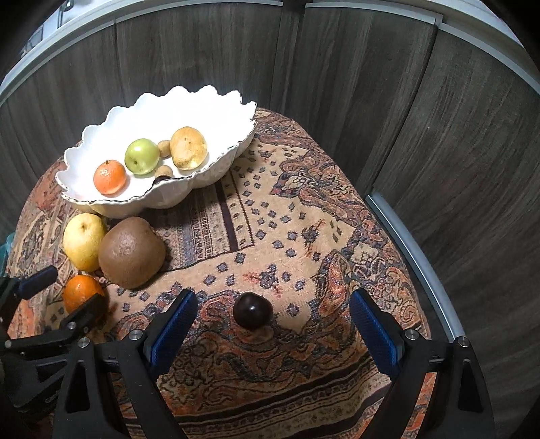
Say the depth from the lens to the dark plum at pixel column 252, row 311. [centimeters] The depth is 14.1 centimeters.
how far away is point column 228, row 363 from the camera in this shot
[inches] 5.2 inches.
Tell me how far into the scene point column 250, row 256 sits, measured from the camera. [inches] Approximately 7.4 inches.
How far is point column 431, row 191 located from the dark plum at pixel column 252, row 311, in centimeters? Estimated: 27.8 centimeters.
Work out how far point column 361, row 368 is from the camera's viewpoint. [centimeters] Estimated at 11.9 centimeters.
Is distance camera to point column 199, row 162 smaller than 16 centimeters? no
